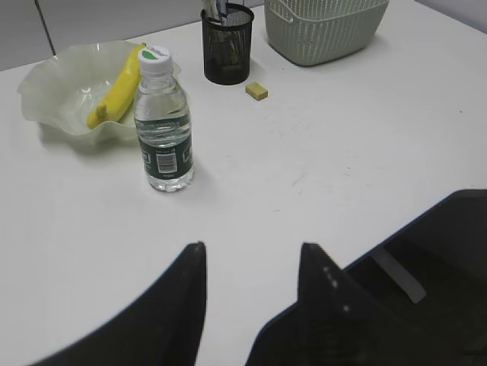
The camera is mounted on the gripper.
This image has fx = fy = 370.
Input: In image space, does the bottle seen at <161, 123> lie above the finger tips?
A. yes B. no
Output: A. yes
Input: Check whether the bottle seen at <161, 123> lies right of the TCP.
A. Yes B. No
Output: B. No
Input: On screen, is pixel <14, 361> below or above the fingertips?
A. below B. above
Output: A. below
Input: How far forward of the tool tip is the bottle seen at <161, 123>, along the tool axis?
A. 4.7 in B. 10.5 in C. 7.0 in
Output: B. 10.5 in
